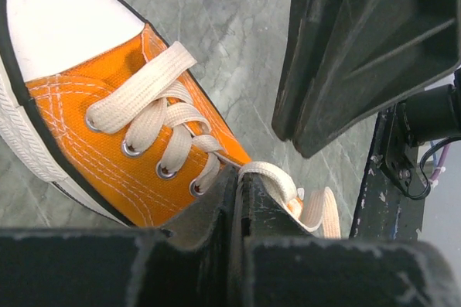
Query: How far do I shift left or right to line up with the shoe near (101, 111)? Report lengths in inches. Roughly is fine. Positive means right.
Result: -2
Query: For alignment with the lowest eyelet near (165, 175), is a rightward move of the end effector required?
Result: no
